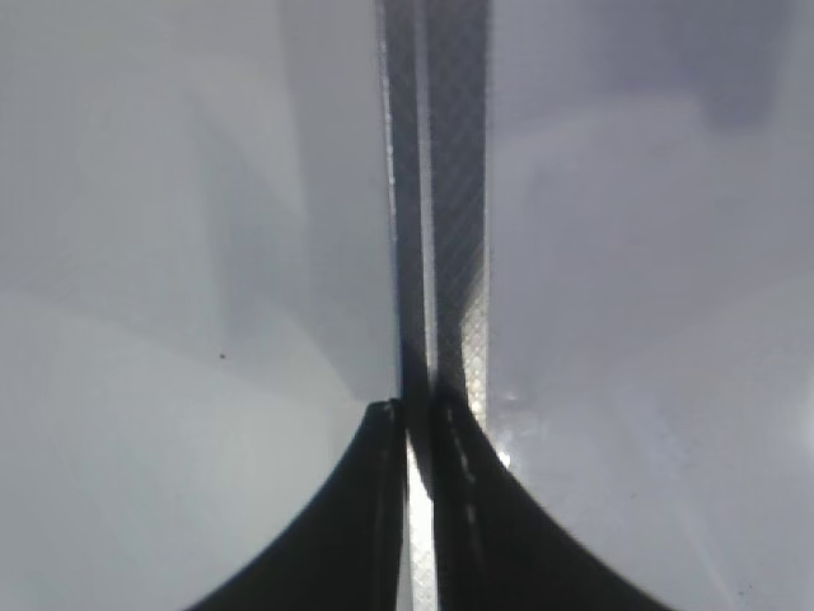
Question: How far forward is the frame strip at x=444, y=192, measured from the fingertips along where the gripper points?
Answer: 0.6 cm along the approach axis.

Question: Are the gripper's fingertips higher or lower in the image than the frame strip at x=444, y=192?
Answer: The gripper's fingertips are lower in the image.

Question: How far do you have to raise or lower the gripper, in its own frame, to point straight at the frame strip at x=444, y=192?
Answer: Go 5.2 cm up.

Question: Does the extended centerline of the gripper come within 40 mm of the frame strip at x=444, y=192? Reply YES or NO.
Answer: NO

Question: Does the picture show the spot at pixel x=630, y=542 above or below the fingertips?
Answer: In the picture, the spot at pixel x=630, y=542 is below the fingertips.

